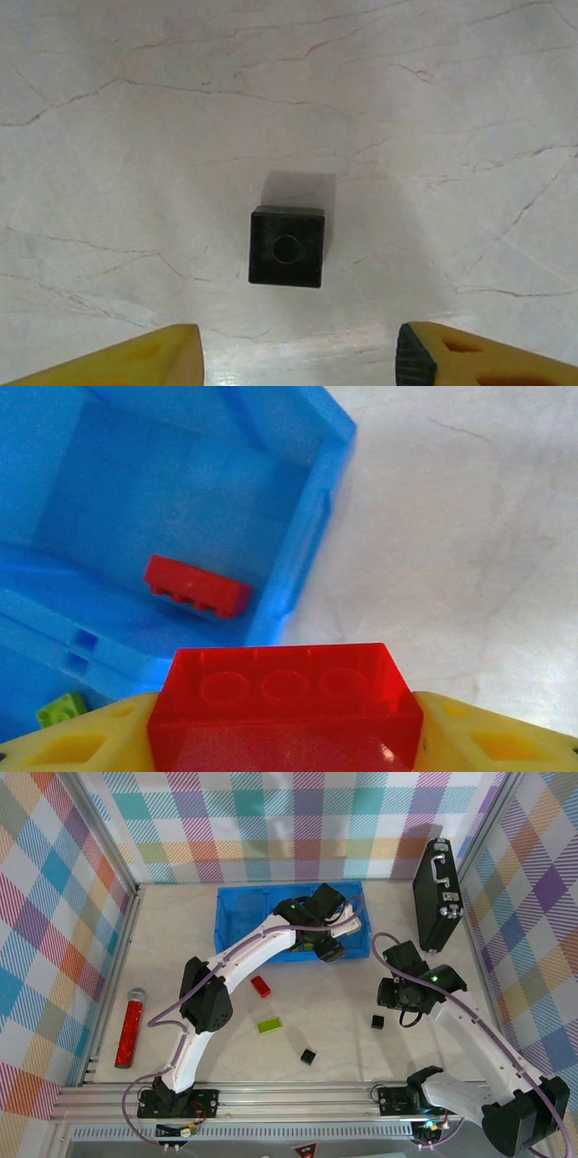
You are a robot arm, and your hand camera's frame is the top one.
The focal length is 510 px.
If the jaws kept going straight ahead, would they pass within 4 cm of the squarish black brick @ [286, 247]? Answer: no
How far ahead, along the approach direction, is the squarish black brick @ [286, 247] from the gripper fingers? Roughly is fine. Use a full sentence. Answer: In the pointing direction, the distance still to close between the jaws and the squarish black brick @ [286, 247] is 4 in.
